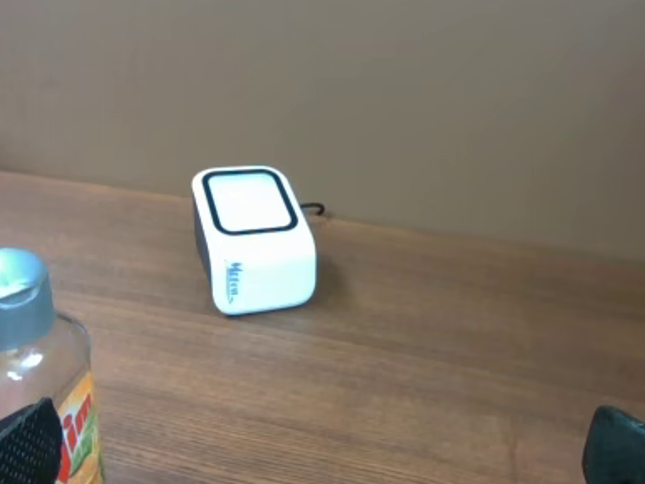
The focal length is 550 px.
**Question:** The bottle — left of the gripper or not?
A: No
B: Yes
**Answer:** B

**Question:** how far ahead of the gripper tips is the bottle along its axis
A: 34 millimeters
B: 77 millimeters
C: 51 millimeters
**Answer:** B

